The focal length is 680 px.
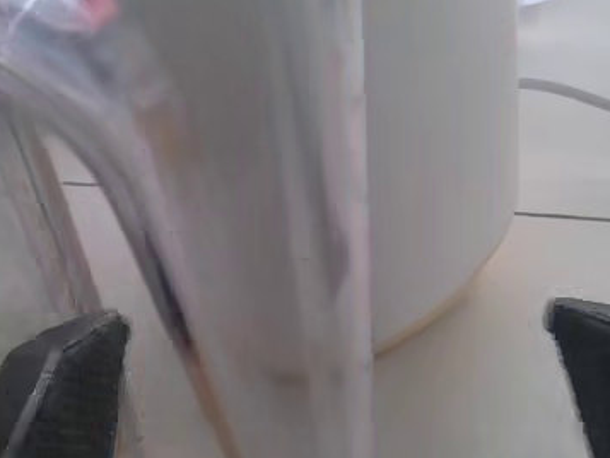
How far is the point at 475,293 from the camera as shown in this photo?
24.9 centimetres

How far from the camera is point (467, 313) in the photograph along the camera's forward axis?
241mm

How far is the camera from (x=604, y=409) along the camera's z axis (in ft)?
0.293

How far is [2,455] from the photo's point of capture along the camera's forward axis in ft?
0.195

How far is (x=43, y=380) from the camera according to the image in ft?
0.229
